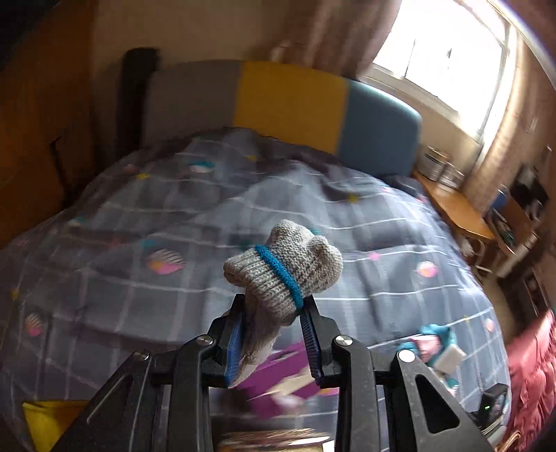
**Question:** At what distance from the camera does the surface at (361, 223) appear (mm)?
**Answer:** Looks like 539 millimetres.

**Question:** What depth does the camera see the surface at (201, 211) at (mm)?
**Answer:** 437 millimetres.

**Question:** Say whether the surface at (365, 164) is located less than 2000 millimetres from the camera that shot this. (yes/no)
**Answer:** yes

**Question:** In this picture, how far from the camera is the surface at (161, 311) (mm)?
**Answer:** 314 millimetres or so.

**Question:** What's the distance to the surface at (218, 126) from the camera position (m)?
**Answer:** Depth: 0.645 metres.

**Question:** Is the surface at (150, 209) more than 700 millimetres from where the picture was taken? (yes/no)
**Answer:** no

